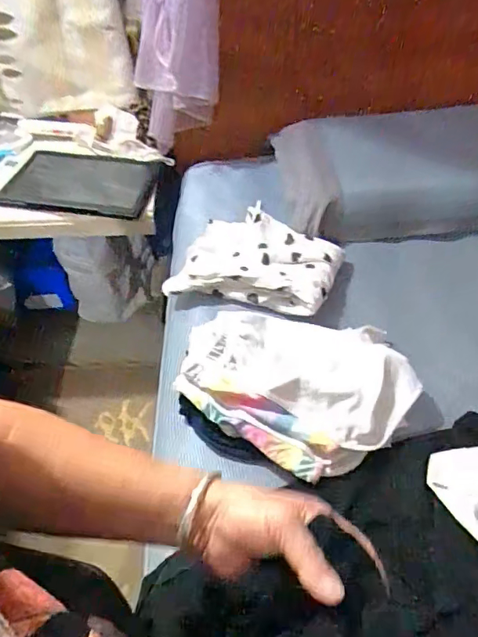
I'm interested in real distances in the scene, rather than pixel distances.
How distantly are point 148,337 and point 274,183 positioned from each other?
62.9 centimetres

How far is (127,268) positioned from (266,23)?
824mm

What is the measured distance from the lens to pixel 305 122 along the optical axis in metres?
1.121

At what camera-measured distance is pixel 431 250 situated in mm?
979

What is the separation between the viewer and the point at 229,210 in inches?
48.50

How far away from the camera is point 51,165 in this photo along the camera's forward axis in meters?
1.281

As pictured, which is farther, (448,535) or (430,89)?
(430,89)

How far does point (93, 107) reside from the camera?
1246 mm

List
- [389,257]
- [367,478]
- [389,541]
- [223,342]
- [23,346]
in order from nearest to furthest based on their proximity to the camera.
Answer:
[389,541], [367,478], [223,342], [389,257], [23,346]

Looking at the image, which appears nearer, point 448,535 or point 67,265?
point 448,535

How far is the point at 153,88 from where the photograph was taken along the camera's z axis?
1164mm

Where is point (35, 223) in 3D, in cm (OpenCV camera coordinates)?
(-47.1, -22.1, 109.9)

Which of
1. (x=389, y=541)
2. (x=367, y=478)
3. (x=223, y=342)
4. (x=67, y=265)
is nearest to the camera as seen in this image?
(x=389, y=541)

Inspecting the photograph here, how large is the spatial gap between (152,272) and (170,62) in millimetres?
565

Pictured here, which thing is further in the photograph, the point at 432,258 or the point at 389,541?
the point at 432,258

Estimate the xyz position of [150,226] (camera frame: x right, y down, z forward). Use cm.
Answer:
(-20.3, -21.2, 109.3)

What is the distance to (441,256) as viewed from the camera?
3.170ft

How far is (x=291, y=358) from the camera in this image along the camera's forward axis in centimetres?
75.2

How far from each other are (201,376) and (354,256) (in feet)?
1.453

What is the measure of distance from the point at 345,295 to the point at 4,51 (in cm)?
104.3

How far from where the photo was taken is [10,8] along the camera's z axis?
46.32 inches

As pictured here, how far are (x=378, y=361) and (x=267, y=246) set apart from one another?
1.101 ft

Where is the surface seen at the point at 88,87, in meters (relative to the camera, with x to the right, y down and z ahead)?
(-0.386, -0.596, 1.222)
